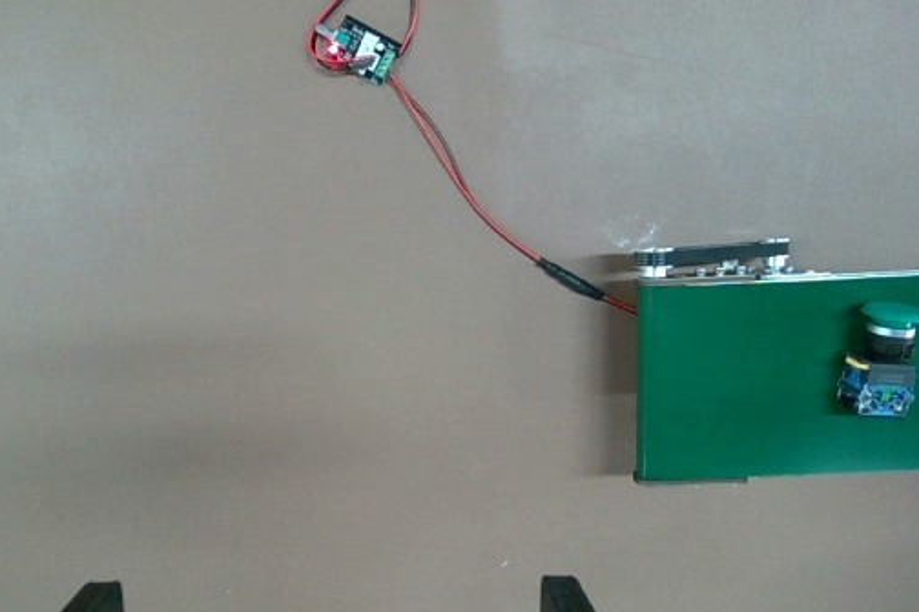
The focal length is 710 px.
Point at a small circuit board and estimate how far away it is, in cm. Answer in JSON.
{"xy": [361, 42], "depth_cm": 54.2}
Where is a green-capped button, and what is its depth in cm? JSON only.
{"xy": [896, 316], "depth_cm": 48.6}
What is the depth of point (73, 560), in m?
0.643
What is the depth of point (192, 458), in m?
0.619
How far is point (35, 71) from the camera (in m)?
0.565
